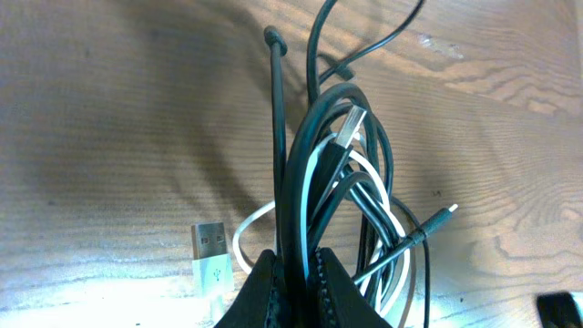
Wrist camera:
- distance camera to point (536, 88): 48.1 cm.
- depth gap point (455, 145) vs point (197, 127): 15.5 cm.
- camera depth of point (298, 73): 23.4 cm.
- 3D distance between point (383, 115) and point (536, 88): 37.8 cm.
- range point (455, 145) to point (559, 220): 32.4 cm.
- farther from lens, point (559, 220) or point (124, 212): Point (559, 220).
